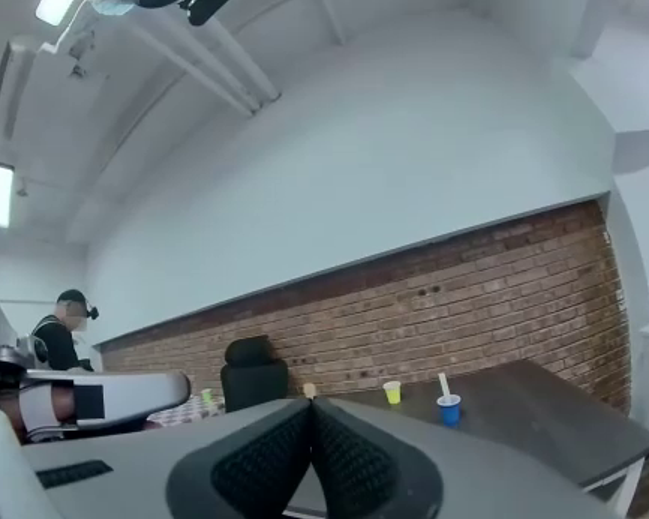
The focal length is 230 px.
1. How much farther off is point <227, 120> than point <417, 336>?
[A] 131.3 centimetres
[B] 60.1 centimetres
[B]
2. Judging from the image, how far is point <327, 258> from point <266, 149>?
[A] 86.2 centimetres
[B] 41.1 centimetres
[A]
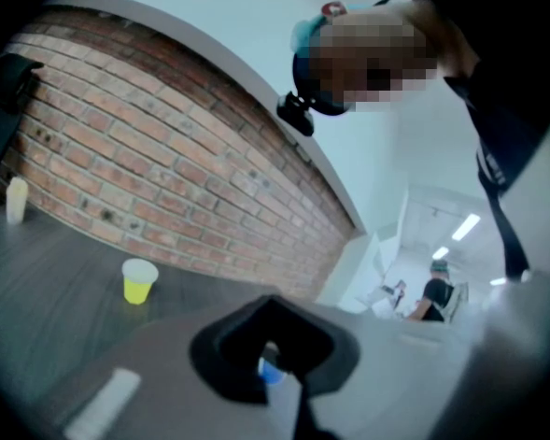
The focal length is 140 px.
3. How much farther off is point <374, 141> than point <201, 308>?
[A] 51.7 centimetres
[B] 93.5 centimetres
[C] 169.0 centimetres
[A]
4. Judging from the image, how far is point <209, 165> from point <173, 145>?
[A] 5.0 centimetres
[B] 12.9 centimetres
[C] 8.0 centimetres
[B]
